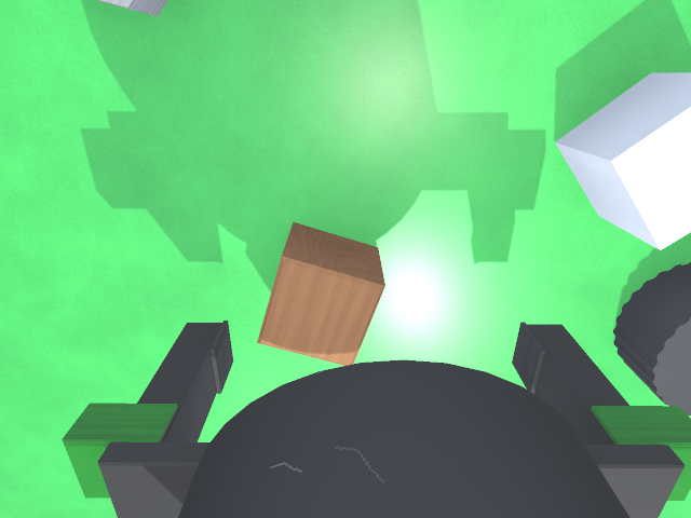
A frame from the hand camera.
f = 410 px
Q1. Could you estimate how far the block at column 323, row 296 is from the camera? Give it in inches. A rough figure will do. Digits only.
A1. 5

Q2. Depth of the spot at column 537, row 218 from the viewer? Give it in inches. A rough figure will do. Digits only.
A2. 6

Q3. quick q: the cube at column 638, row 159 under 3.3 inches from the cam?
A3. No.

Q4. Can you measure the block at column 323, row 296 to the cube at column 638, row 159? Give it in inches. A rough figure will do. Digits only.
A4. 4

